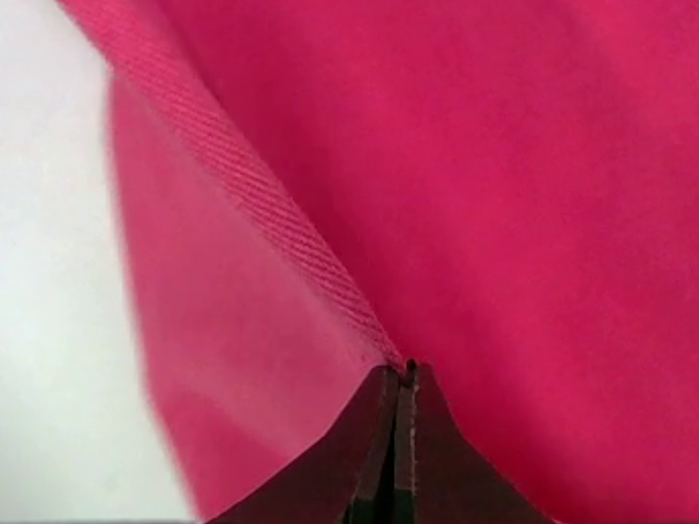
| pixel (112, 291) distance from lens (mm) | 346 |
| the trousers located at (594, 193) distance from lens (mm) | 274 |
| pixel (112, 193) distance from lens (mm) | 346 |
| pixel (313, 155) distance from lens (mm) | 312 |
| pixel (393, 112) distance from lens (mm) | 302 |
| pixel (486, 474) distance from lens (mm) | 91 |
